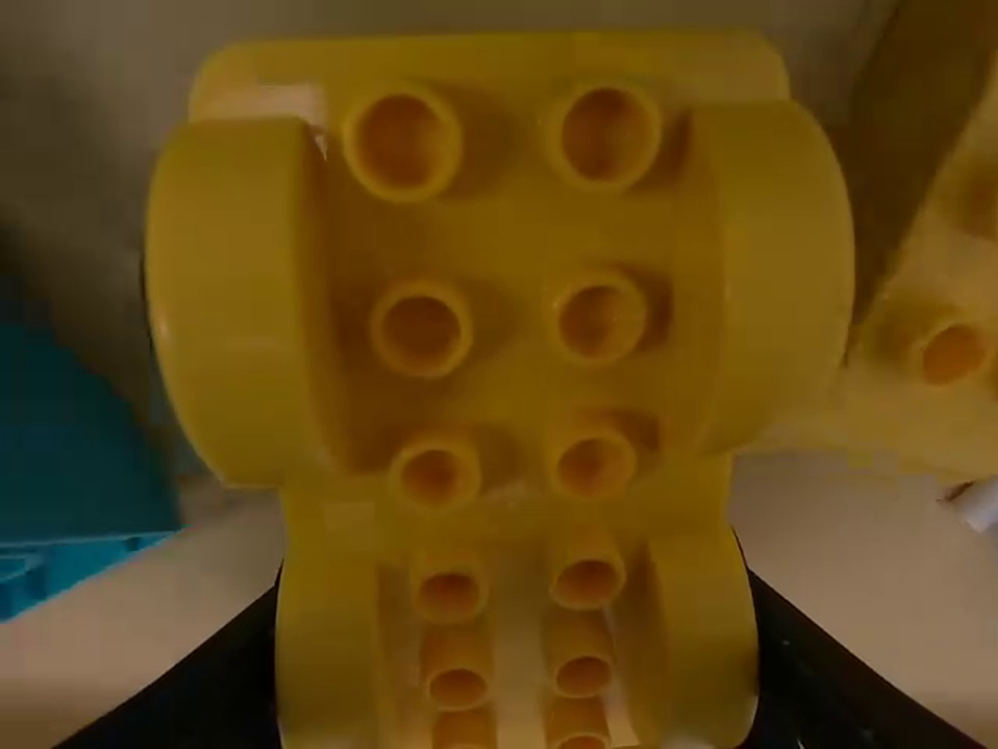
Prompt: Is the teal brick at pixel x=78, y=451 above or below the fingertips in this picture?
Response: above

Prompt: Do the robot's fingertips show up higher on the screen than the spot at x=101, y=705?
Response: yes

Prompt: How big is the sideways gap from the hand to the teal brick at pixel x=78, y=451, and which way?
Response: 5.2 cm to the left

